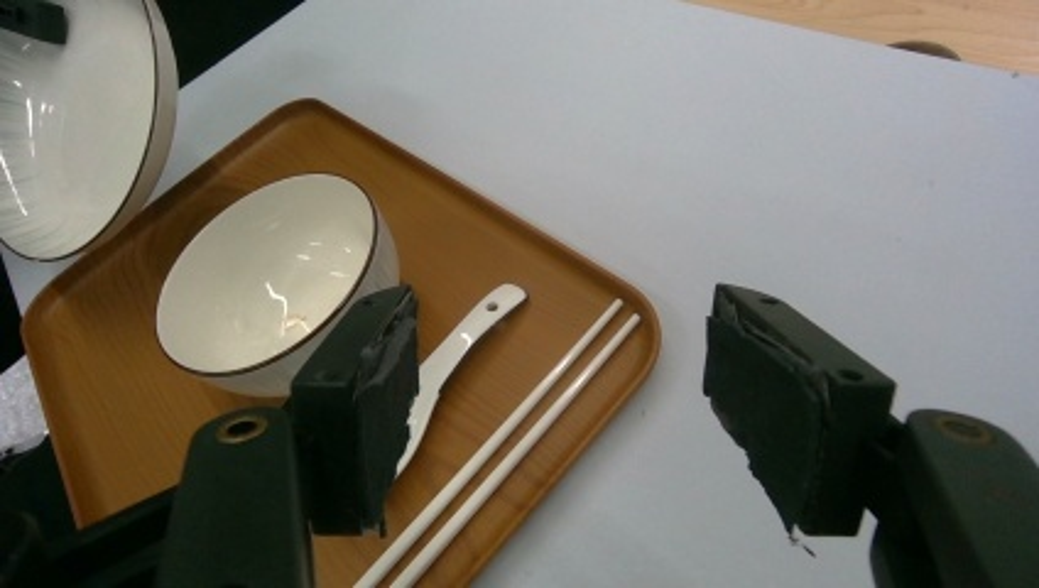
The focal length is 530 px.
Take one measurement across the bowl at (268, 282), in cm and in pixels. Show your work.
Physical size ≈ 11.1 cm
Edge pixels: (187, 368), (363, 192)
Size in pixels = √((363 − 187)² + (368 − 192)²) = 249 px
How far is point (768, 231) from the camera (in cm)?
26.6
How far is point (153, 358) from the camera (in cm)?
32.6
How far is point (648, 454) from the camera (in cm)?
22.2
